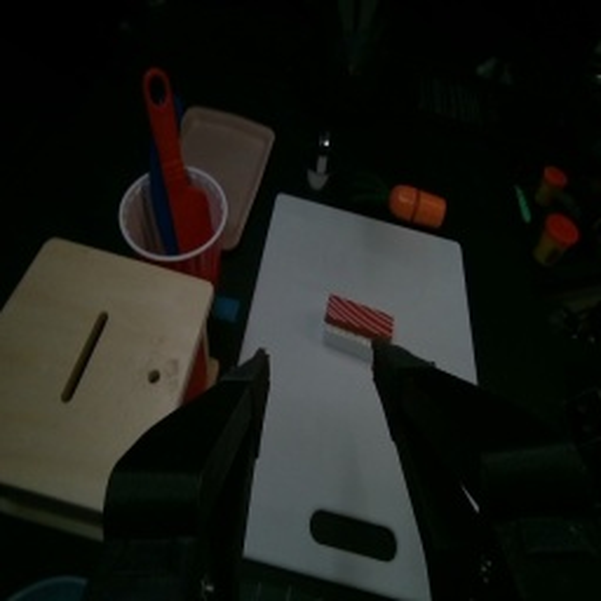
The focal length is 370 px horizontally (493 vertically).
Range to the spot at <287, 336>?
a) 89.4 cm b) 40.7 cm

b

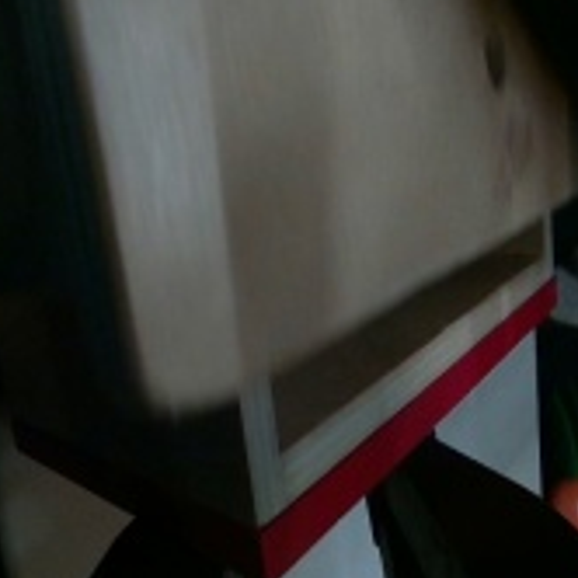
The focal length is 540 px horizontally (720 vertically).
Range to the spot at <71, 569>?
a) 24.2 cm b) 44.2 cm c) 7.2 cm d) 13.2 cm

d

